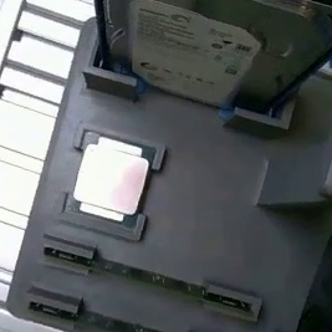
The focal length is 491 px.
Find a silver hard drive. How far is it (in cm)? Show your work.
Location: (204, 37)
Edges: (106, 16), (328, 53)
Size in pixels = √((328 - 106)² + (53 - 16)²) = 225 px
Real size ≈ 10.0 cm
Depth = focal length · real size / size in pixels = 491 · 10.0 / 225 = 21.8 cm
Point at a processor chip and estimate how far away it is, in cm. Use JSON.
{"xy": [113, 178], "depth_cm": 31.0}
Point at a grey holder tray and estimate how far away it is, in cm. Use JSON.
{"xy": [223, 243], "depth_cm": 32.4}
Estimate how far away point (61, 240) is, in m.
0.317
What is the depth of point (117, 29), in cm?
23.9
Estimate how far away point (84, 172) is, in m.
0.310
